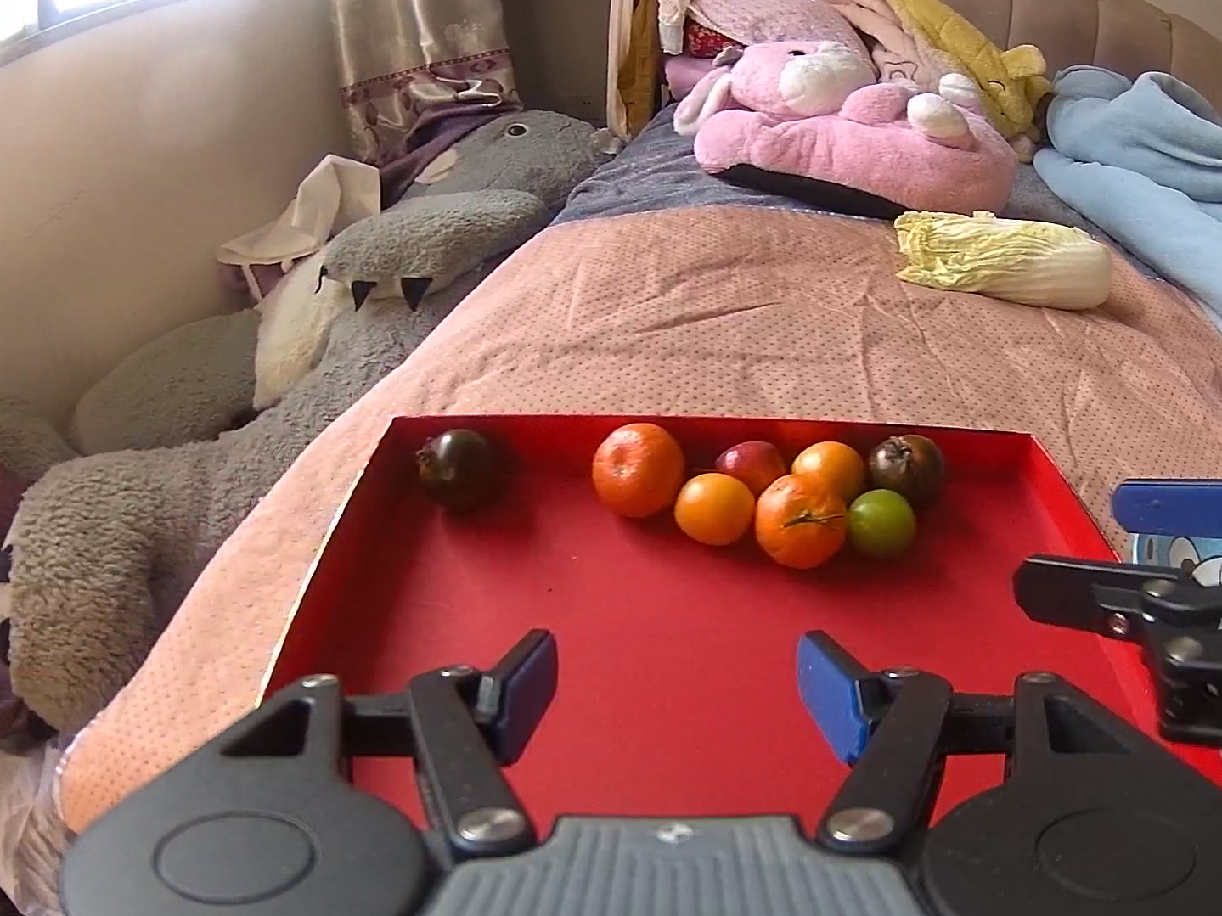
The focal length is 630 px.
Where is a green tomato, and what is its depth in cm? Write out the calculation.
Position in the image: (881, 525)
Opposite edges: (881, 489), (881, 557)
Span in the image = 557 − 489 = 68 px
Actual span ≈ 2.9 cm
Distance from the camera = focal length × actual span ÷ span in the image = 630 × 2.9 ÷ 68 = 26.9 cm
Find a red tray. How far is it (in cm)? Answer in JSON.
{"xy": [678, 712], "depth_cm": 21.3}
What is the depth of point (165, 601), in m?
0.484
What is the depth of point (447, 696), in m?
0.091
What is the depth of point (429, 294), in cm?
76.5
